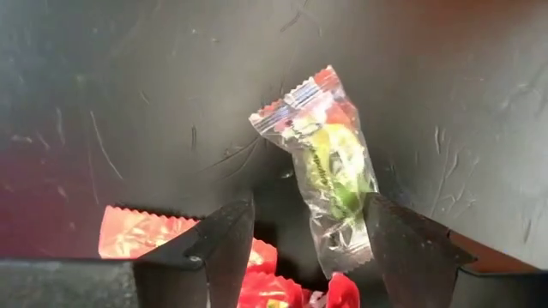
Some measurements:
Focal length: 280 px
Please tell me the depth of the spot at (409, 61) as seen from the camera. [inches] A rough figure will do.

4

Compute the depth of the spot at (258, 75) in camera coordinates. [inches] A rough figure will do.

5

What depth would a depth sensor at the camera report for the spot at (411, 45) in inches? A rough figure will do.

4

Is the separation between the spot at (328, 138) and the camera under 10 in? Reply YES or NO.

YES

